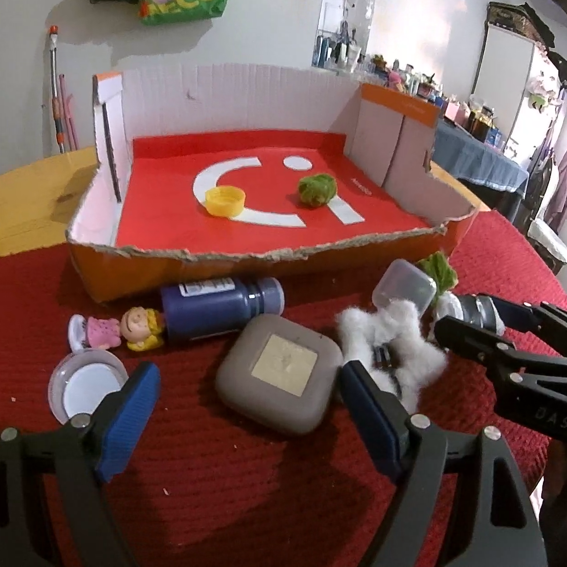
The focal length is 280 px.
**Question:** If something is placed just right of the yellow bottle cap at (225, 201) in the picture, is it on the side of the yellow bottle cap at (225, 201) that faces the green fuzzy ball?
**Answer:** Yes.

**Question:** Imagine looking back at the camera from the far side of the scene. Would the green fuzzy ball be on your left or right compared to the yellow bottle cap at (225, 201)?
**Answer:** Left.

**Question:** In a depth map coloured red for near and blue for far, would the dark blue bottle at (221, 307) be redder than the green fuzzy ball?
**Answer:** Yes.

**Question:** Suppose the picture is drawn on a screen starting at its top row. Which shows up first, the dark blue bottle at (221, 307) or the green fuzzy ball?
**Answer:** The green fuzzy ball.

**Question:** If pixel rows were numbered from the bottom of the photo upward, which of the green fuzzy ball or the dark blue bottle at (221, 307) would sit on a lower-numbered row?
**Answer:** The dark blue bottle.

